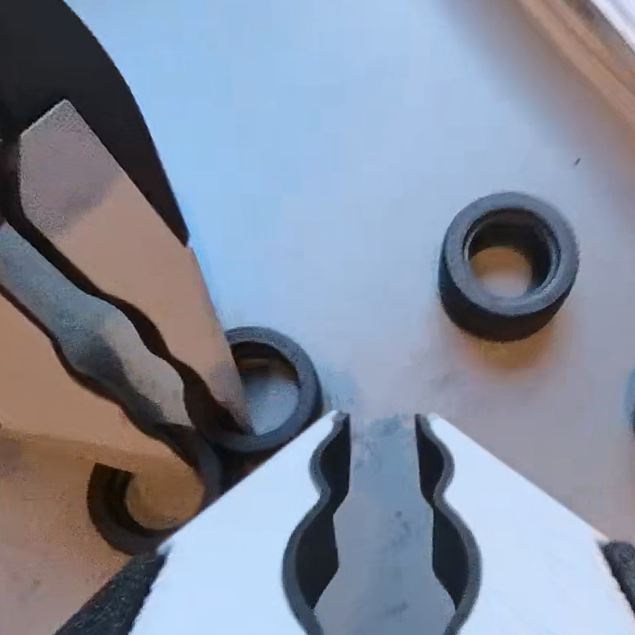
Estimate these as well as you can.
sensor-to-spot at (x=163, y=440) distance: 18.9 centimeters
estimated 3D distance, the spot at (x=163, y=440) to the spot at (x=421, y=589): 9.1 centimeters
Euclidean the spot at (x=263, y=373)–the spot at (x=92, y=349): 5.9 centimeters
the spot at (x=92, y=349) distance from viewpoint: 23.5 centimeters
